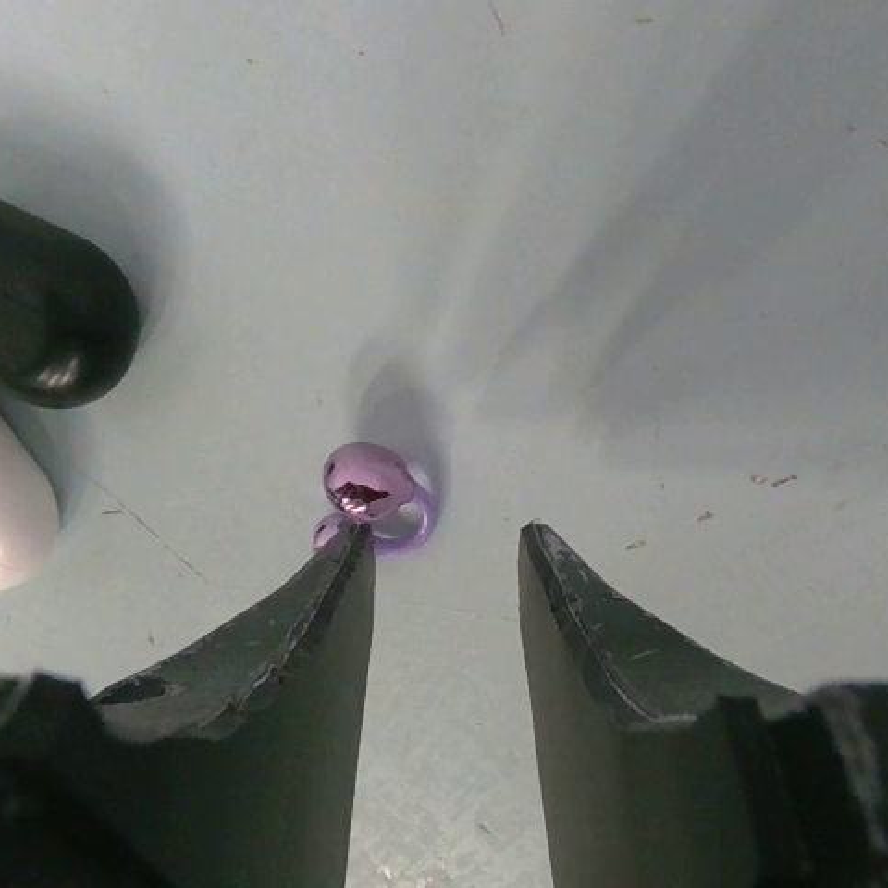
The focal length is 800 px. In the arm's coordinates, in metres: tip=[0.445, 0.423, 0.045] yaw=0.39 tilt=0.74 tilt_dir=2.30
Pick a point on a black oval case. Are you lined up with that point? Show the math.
Black oval case: pixel (2, 295)
Where the gripper would land if lowered vertically: (477, 506)
Error right in the picture ≈ -0.096 m
Error up in the picture ≈ 0.045 m
Picture right, in the arm's axes = (cos(yaw), sin(yaw)) = (cos(0.39), sin(0.39)) = (0.925, 0.380)
Picture up, in the arm's axes = (-sin(yaw), cos(yaw)) = (-0.380, 0.925)
Move = error right · picture right + error up · picture up = -0.096 · (0.925, 0.380) + 0.045 · (-0.380, 0.925) = (-0.106, 0.005) m
New position = tip + move = (0.445, 0.423) + (-0.106, 0.005) = (0.339, 0.428) m
Distance to move = √((-0.106)² + 0.005²) = 0.106 m
Lined up (within 0.02 m)? 0.106 ≥ 0.02, so no
